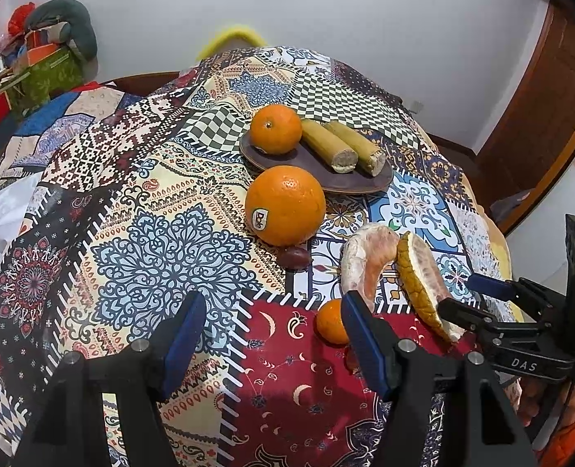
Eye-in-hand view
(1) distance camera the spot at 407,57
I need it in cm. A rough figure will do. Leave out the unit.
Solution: 118
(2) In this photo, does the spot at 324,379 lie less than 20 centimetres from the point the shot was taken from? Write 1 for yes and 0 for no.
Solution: 1
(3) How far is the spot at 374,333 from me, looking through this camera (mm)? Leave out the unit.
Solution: 83
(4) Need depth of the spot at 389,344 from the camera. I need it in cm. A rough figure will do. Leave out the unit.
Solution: 8
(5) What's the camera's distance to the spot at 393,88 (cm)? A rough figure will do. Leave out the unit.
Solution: 139
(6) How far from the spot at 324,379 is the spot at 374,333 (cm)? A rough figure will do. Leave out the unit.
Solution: 9
